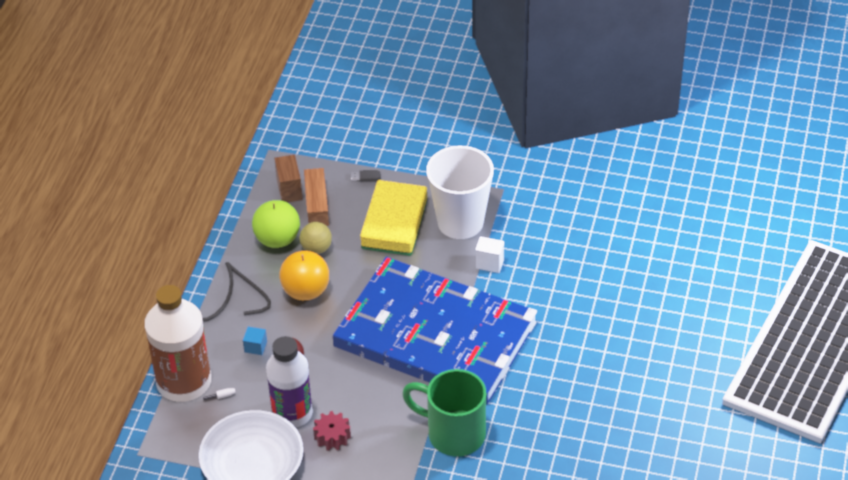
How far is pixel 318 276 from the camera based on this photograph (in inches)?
99.20

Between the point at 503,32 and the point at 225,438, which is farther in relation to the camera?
the point at 503,32

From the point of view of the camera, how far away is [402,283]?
2543 millimetres

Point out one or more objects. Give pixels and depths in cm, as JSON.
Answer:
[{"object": "block", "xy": [288, 178], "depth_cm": 264.7}, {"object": "cup", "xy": [460, 189], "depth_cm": 264.2}]

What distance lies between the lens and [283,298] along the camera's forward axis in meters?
2.559

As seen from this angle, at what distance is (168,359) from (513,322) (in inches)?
17.42

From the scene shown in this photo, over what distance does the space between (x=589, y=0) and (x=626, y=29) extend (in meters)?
0.085

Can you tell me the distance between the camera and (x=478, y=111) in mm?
2791

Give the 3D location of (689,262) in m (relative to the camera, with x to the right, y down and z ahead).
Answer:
(0.352, 0.030, 2.589)

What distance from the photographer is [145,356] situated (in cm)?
351.9

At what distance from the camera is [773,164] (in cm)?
270.9

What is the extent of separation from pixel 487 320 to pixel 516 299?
71 millimetres

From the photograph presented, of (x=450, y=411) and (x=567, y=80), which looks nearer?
(x=450, y=411)

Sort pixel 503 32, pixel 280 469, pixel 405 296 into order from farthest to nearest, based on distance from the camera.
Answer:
pixel 503 32 → pixel 405 296 → pixel 280 469

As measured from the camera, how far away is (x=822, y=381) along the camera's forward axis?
2.428 m

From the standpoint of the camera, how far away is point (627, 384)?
2453 millimetres

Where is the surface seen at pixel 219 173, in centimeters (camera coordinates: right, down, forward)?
(-40.1, -13.1, 382.8)

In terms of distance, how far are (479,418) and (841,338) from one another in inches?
19.25
